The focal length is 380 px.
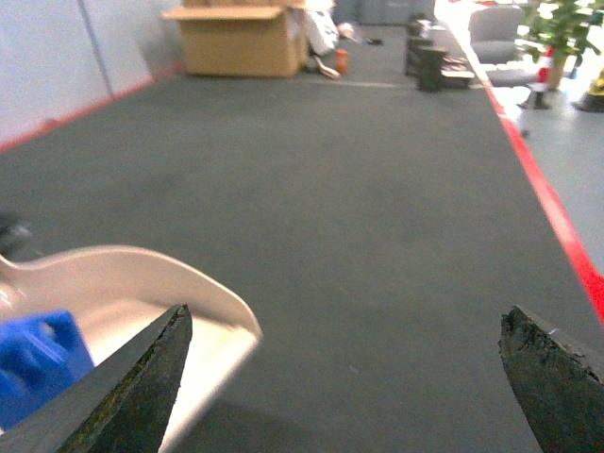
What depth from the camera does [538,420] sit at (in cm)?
8.6

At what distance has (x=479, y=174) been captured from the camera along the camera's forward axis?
798mm

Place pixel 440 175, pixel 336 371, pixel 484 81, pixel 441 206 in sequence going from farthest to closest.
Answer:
pixel 484 81
pixel 440 175
pixel 441 206
pixel 336 371

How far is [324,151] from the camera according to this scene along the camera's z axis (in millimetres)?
914

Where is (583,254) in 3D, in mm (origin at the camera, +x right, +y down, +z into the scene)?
(420, 31, 571)

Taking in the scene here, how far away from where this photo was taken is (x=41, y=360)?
216 millimetres

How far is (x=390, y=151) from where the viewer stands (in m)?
0.905

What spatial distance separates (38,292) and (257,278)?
28.6cm

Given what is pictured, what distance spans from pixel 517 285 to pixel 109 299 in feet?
1.643

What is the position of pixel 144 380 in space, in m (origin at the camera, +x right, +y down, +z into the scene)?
(-0.034, 0.030, 0.076)

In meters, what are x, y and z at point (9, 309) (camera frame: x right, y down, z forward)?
(-0.222, 0.056, 0.277)

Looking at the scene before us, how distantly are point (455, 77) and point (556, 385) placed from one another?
1.433m

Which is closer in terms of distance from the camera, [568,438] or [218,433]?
[568,438]

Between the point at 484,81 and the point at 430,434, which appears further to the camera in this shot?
the point at 484,81

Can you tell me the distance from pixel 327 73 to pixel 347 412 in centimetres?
141.9

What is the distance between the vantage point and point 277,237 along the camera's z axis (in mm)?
627

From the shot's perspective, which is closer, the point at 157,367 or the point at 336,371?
the point at 157,367

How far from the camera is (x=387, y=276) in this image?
21.26 inches

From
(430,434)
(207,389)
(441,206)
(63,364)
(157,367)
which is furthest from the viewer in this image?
(441,206)

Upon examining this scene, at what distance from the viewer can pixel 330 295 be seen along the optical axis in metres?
0.510

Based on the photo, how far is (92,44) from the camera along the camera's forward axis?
4.382 ft

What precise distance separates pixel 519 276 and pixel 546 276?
0.126ft

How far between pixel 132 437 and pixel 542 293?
556mm
